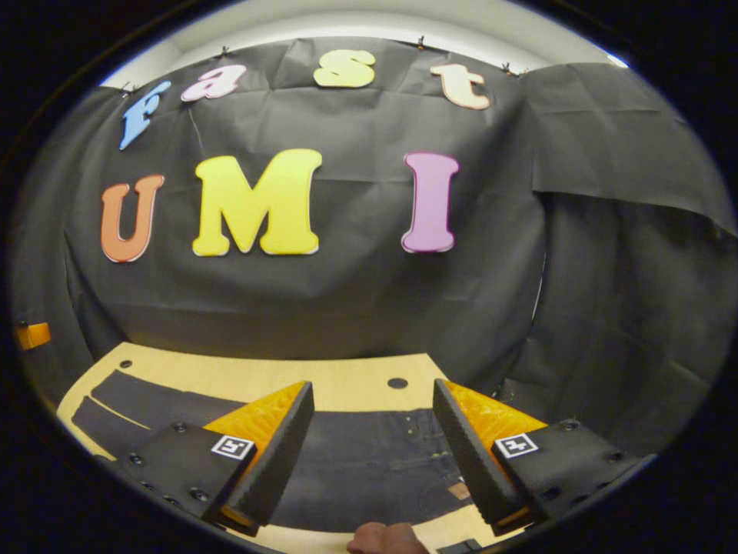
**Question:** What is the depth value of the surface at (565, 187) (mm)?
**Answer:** Roughly 681 millimetres.

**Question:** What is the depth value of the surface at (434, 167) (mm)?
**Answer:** Roughly 673 millimetres.

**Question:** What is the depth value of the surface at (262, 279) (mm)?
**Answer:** Roughly 583 millimetres.

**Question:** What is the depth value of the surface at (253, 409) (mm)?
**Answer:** Roughly 94 millimetres.

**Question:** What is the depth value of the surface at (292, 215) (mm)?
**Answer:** Roughly 601 millimetres.

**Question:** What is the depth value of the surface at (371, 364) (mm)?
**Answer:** Roughly 676 millimetres.

